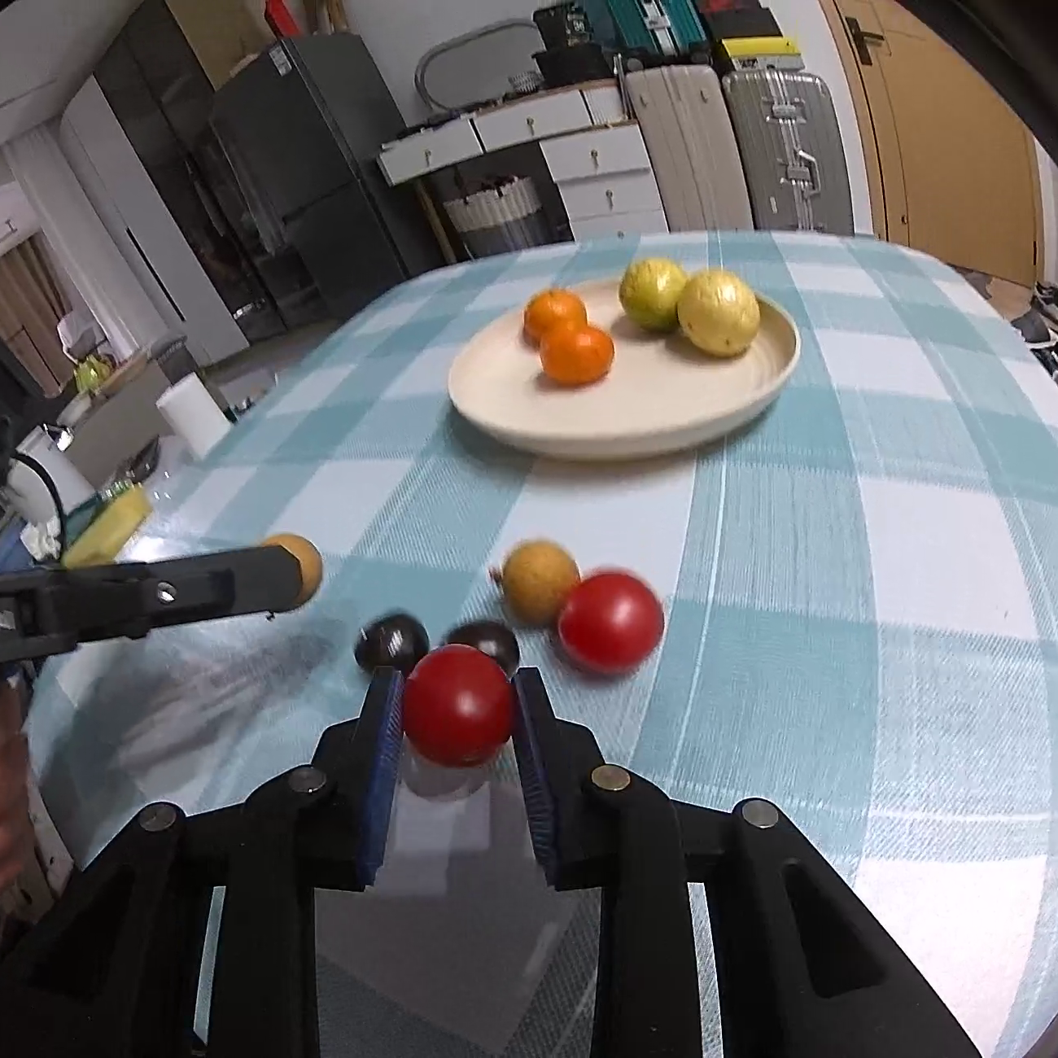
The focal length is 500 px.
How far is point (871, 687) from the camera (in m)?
0.103
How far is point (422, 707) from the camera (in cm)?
11.0
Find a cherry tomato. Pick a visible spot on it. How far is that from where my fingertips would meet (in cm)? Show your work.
Where the fingertips would meet: at (459, 701), depth ≈ 12.9 cm
Cherry tomato: at (458, 705), depth ≈ 10.8 cm
Forward = object depth − fingertip depth = 10.8 − 12.9 = -2.1 cm
Right of the fingertips ≈ 0.0 cm
Down from the fingertips ≈ -0.5 cm
Straight-line distance = √(forward² + right² + down²) = √((-2.1)² + 0.0² + (-0.5)²) = 2.2 cm
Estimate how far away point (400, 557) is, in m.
0.215
